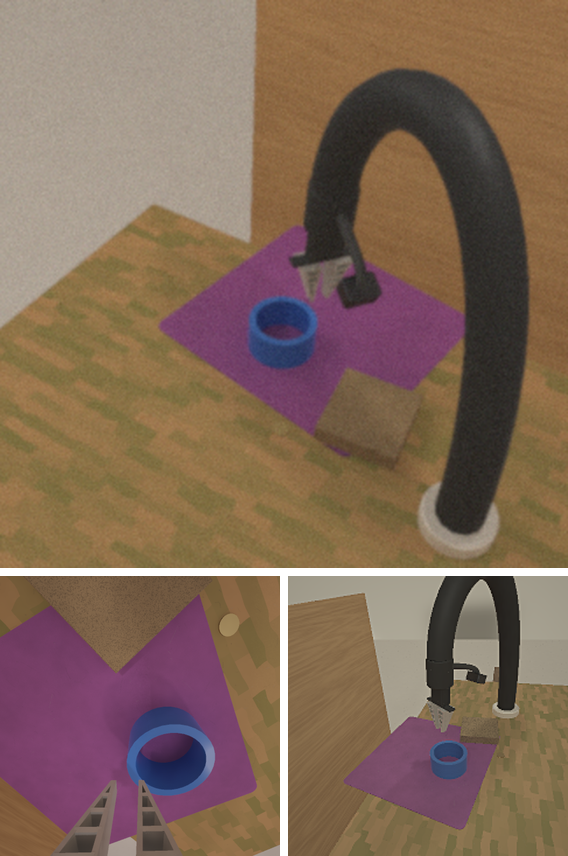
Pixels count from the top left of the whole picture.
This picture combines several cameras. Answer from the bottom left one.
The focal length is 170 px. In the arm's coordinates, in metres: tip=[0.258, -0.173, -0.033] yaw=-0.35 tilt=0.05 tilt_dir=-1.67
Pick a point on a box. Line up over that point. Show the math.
Box: pixel (118, 608)
Where the gripper would land: (130, 755)
Gap right in the picture ~ -0.010 m
Gap up in the picture ~ 0.132 m
Picture right, in the arm's axes = (cos(yaw), sin(yaw)) = (cos(-0.35), sin(-0.35)) = (0.939, -0.343)
Picture up, in the arm's axes = (-sin(yaw), cos(yaw)) = (0.343, 0.939)
Move = gap right * picture right + gap up * picture up = -0.010 * (0.939, -0.343) + 0.132 * (0.343, 0.939) = (0.036, 0.127) m
New position = tip + move = (0.258, -0.173) + (0.036, 0.127) = (0.294, -0.046) m
Length of the move = sqrt(0.036**2 + 0.127**2) = 0.132 m
Already lined up (within 0.02 m)? 0.132 >= 0.02, so no
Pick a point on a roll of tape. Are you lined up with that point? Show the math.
Roll of tape: pixel (177, 769)
Where the gripper would land: (130, 755)
Gap right in the picture ~ 0.060 m
Gap up in the picture ~ -0.046 m
Picture right, in the arm's axes = (cos(yaw), sin(yaw)) = (cos(-0.35), sin(-0.35)) = (0.939, -0.343)
Picture up, in the arm's axes = (-sin(yaw), cos(yaw)) = (0.343, 0.939)
Move = gap right * picture right + gap up * picture up = 0.060 * (0.939, -0.343) + (-0.046) * (0.343, 0.939) = (0.041, -0.064) m
New position = tip + move = (0.258, -0.173) + (0.041, -0.064) = (0.299, -0.237) m
Length of the move = sqrt(0.041**2 + (-0.064)**2) = 0.076 m
Lined up (within 0.02 m)? 0.076 >= 0.02, so no
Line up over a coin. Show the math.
Coin: pixel (229, 625)
Where the gripper would land: (130, 755)
Gap right in the picture ~ 0.099 m
Gap up in the picture ~ 0.126 m
Picture right, in the arm's axes = (cos(yaw), sin(yaw)) = (cos(-0.35), sin(-0.35)) = (0.939, -0.343)
Picture up, in the arm's axes = (-sin(yaw), cos(yaw)) = (0.343, 0.939)
Move = gap right * picture right + gap up * picture up = 0.099 * (0.939, -0.343) + 0.126 * (0.343, 0.939) = (0.136, 0.084) m
New position = tip + move = (0.258, -0.173) + (0.136, 0.084) = (0.394, -0.089) m
Length of the move = sqrt(0.136**2 + 0.084**2) = 0.160 m
Already lined up (within 0.02 m)? 0.160 >= 0.02, so no
